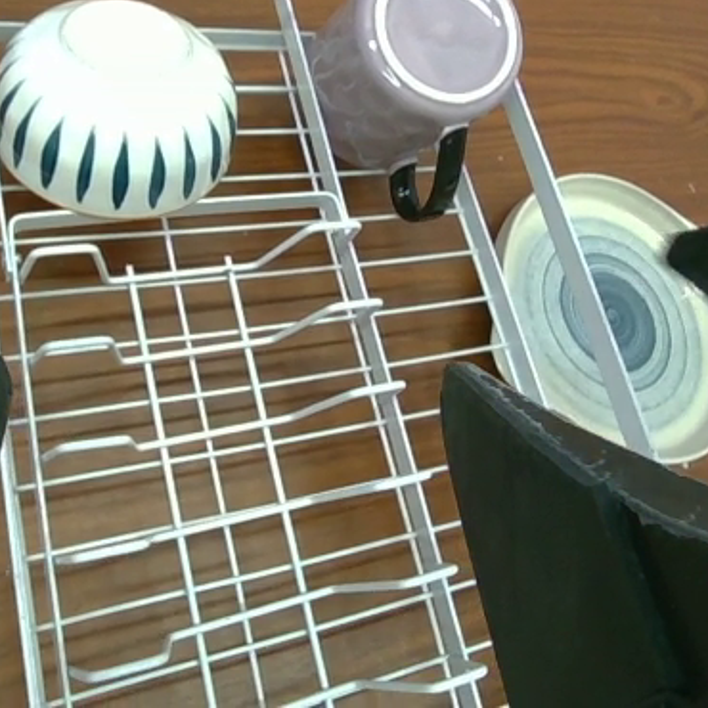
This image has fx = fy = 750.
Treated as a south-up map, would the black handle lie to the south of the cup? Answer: No.
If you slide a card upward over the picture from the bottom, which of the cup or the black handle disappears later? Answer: The cup.
